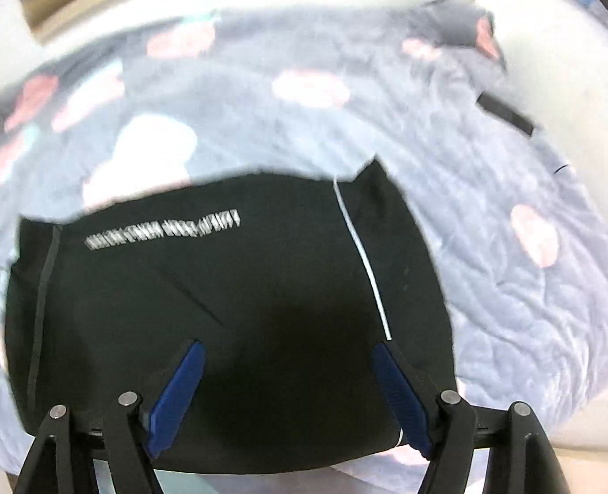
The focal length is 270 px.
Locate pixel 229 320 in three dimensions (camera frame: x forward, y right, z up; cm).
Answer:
(20.5, -5.9, -5.8)

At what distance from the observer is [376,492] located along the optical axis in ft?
0.616

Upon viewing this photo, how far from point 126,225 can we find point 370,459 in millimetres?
345

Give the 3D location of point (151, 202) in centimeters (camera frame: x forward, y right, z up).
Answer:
(25.3, -16.0, 5.1)

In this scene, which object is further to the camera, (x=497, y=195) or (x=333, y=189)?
(x=497, y=195)

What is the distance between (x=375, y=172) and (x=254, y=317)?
196 millimetres

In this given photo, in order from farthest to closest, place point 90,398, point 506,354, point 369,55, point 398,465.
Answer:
point 369,55, point 506,354, point 398,465, point 90,398

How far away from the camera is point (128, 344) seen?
0.616ft

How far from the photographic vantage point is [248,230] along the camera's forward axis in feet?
0.776

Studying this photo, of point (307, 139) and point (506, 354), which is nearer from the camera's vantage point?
point (506, 354)

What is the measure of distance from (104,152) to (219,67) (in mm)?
307

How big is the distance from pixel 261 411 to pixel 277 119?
1.358 ft

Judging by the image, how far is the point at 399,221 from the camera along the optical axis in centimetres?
25.4

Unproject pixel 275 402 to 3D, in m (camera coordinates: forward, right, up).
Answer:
(0.180, -0.021, -0.117)

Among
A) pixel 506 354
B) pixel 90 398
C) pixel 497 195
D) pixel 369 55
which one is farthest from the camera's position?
pixel 369 55

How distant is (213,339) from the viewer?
0.647 ft

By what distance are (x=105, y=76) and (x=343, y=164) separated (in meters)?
0.711

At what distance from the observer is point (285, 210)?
258mm

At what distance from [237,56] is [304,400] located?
667mm

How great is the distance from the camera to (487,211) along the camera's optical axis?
35.7 centimetres

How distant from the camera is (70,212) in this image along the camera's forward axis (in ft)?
1.087

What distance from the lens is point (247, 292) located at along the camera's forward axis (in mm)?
215

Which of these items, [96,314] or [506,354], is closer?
[96,314]
